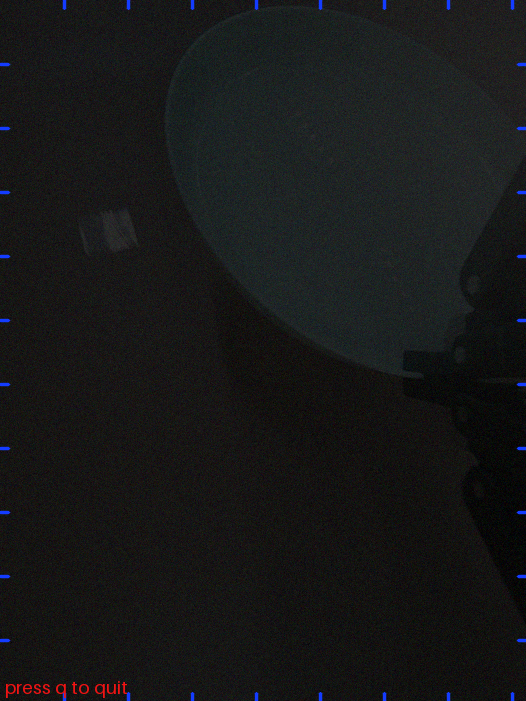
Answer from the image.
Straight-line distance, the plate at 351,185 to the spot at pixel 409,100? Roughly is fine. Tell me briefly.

Close to 7 cm.

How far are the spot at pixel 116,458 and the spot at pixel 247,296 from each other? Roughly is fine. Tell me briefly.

Somewhere around 13 cm.

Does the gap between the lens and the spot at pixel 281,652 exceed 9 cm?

Yep.

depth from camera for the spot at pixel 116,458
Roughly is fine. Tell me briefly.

Around 22 cm.

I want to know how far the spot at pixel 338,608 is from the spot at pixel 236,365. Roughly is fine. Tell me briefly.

Estimated: 14 cm.

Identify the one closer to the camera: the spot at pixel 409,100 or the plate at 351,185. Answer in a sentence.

The plate at 351,185 is the nearer one.

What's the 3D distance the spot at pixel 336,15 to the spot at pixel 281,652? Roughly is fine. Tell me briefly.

Somewhere around 31 cm.

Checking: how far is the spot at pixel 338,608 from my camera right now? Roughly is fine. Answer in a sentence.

That's 22 cm.

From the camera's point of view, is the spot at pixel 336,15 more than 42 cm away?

Nope.

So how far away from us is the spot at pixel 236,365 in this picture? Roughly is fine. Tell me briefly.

24 cm, roughly.

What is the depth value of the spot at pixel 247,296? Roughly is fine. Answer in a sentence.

It's 14 cm away.

